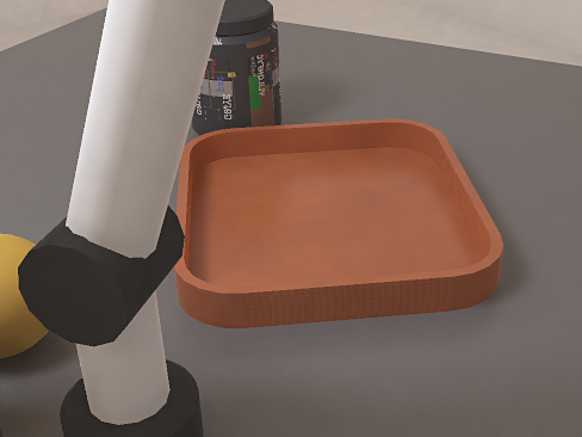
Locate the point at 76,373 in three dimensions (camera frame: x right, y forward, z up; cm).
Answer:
(-12.6, 49.3, -9.1)

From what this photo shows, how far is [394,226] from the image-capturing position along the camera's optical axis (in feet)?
2.02

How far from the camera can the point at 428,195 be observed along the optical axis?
25.71 inches

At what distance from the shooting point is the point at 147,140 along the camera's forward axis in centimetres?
32.0

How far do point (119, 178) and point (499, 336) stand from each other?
0.28 metres

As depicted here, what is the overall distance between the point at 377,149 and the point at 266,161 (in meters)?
0.10

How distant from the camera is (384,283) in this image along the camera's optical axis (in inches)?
20.23

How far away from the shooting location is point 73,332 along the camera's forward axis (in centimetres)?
37.0

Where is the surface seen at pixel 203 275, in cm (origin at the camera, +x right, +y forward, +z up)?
(-6.0, 56.9, -3.9)

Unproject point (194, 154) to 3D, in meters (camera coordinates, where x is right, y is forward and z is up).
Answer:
(-0.080, 0.693, 0.053)

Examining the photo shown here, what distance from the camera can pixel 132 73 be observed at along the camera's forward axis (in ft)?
0.99

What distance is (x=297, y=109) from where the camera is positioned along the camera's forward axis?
81.4cm

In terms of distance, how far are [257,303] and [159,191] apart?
186 mm

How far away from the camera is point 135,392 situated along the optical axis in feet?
1.31

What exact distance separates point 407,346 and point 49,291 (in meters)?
0.23

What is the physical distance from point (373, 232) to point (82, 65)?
0.48 m

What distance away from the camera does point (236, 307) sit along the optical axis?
51.5 cm
